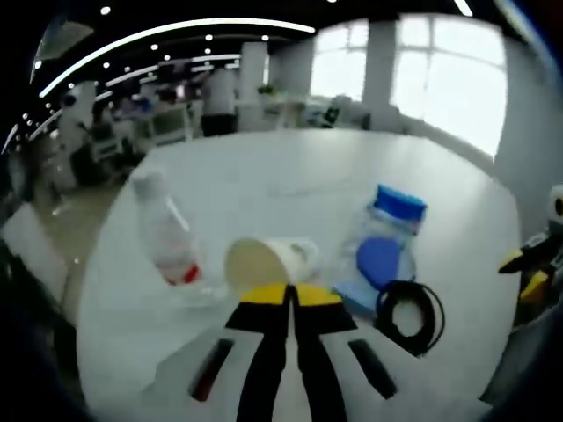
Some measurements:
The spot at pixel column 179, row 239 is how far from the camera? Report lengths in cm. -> Around 13.6 centimeters.
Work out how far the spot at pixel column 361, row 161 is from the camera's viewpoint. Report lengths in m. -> Around 0.633 meters.
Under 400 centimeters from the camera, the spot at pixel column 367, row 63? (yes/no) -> Yes.
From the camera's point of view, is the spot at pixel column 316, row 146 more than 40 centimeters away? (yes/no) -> Yes.
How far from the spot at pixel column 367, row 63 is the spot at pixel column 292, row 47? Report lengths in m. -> Around 2.970 meters.
